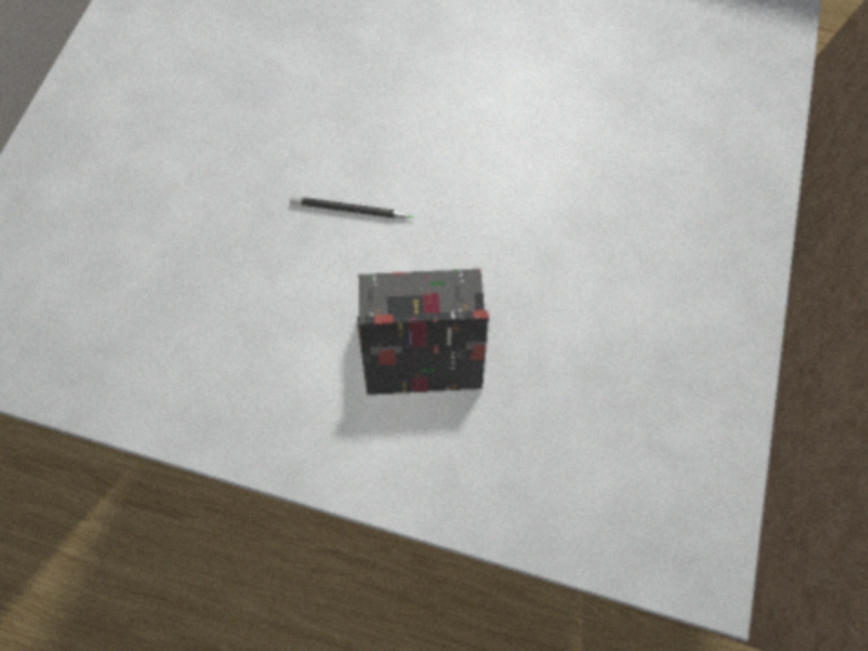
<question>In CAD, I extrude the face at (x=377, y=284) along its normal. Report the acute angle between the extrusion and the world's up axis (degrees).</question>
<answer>0°.</answer>
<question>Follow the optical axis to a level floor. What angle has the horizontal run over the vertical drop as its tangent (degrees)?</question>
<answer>18°.</answer>
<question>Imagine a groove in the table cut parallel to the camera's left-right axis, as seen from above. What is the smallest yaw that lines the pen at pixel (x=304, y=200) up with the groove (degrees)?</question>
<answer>8°.</answer>
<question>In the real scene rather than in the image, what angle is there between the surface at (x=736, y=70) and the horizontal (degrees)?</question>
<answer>0°.</answer>
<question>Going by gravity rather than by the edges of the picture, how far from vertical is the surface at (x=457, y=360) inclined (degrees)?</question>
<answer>26°.</answer>
